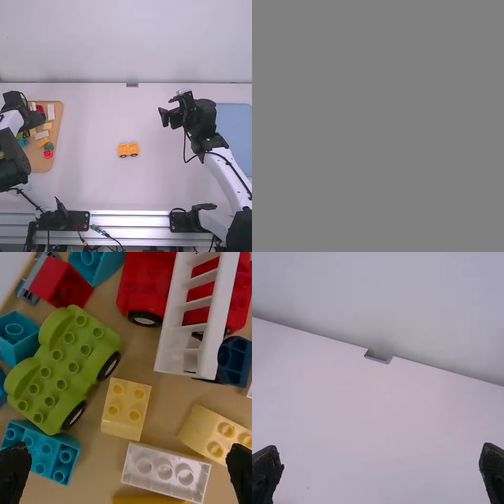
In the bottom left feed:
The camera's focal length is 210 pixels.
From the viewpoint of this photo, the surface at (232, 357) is 13.1 cm away.
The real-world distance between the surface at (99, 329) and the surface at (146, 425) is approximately 8.6 cm.
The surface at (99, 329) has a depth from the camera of 15.8 cm.
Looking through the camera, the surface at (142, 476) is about 16.0 cm away.
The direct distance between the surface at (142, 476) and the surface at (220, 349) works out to 11.1 cm.
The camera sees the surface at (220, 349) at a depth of 12.6 cm.
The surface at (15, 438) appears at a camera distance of 16.4 cm.
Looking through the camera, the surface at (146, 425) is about 17.3 cm away.
